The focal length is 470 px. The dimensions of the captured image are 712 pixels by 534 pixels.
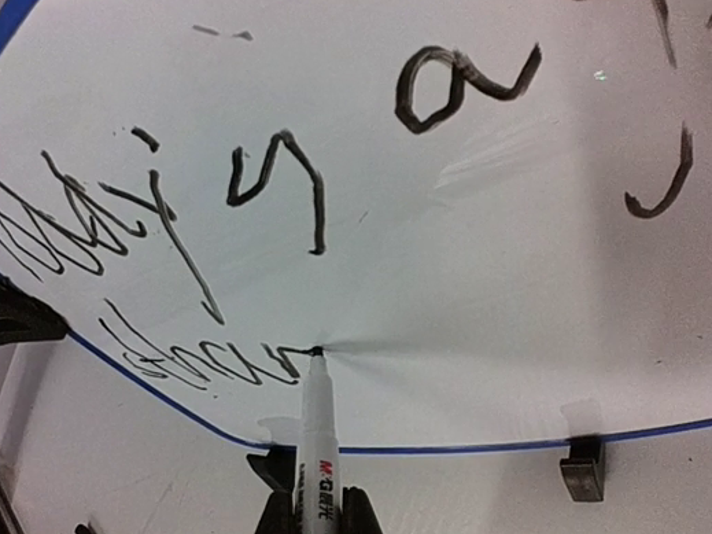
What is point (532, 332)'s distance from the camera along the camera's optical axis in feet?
0.38

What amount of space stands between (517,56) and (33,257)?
15.7 centimetres

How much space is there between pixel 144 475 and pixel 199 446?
0.223 ft

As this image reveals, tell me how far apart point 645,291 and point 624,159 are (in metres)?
0.04

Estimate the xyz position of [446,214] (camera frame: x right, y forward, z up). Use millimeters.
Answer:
(18, 92, 10)

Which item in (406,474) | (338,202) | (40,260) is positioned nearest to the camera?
(338,202)

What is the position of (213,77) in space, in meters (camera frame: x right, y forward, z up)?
(-0.025, 0.076, 0.033)

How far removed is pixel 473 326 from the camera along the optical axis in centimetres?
11.9

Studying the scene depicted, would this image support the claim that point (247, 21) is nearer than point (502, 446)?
Yes

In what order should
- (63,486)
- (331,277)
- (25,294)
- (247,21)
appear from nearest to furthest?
(247,21), (331,277), (25,294), (63,486)

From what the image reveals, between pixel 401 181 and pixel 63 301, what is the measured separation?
14.3 centimetres

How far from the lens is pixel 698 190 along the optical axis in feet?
0.24

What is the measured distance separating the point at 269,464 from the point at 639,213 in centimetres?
21.2

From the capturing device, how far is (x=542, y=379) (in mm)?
134

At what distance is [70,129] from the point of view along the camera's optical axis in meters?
0.09

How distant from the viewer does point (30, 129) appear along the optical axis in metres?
0.09

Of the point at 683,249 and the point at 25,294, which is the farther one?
the point at 25,294

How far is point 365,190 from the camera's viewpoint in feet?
0.29

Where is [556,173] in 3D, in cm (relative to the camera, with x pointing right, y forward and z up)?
(3.6, 7.8, 1.7)

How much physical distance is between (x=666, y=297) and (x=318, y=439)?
0.09 meters

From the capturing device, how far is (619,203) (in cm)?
8.0

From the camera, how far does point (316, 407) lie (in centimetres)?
11.7
